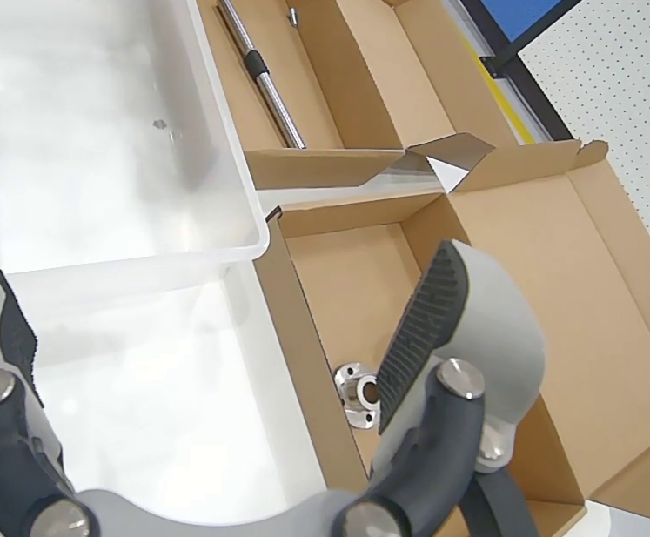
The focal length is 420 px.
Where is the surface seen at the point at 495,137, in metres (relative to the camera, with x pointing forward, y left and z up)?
(0.594, -0.228, 0.174)

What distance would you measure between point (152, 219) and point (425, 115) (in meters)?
0.409

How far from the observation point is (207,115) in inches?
12.42

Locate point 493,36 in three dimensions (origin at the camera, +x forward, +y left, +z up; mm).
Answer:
(2216, -885, 1194)

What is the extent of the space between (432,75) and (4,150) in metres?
0.574

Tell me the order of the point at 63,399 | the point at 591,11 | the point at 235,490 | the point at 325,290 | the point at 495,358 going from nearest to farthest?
the point at 495,358 → the point at 63,399 → the point at 235,490 → the point at 325,290 → the point at 591,11

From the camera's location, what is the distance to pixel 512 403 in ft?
0.301

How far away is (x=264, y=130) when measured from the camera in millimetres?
446

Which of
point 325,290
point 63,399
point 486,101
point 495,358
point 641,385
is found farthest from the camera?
point 486,101

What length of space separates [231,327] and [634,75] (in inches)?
87.13

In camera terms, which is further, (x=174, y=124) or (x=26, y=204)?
(x=174, y=124)

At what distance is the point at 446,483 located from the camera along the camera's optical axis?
7.3 centimetres

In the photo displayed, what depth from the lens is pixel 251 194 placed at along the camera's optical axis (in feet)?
0.977

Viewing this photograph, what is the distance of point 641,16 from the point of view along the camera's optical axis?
1775 mm

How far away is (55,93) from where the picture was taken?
31.8cm

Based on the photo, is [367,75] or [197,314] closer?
[197,314]

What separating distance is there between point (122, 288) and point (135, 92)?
0.657ft

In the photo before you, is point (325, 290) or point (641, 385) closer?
point (325, 290)

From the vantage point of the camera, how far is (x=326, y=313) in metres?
0.423

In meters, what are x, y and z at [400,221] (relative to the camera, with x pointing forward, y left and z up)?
(0.512, -0.086, 0.053)

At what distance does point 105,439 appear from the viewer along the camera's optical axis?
28.3cm

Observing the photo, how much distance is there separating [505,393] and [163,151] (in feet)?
1.153

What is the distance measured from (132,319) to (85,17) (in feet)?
0.987
